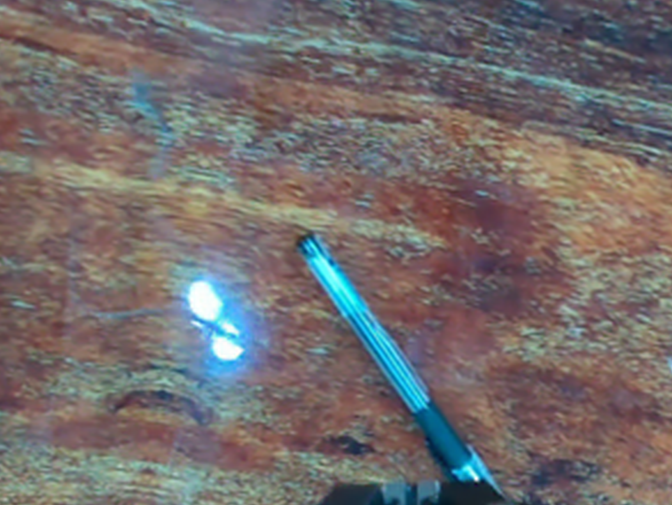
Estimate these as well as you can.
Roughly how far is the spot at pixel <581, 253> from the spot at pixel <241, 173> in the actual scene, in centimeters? 13.7 cm.
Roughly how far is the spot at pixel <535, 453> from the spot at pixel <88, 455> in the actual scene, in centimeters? 18.0 cm.
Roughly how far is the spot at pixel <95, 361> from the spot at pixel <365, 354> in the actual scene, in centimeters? 10.4 cm.
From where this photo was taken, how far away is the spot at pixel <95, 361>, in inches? 16.0 in.
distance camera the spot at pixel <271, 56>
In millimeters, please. 379 mm.
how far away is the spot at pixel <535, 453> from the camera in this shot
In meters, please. 0.430 m.
